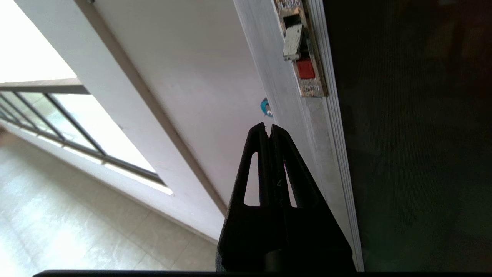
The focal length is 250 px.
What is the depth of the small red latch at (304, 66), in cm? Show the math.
True size: about 1.6 cm
Opposite edges: (303, 59), (307, 78)
Apparent size = sqrt((307 - 303)^2 + (78 - 59)^2) = 19 px
Depth = focal length * true size / apparent size = 250 * 1.6 / 19 = 21.1 cm
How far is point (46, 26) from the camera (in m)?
0.873
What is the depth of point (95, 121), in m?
1.576
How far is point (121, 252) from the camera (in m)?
2.014
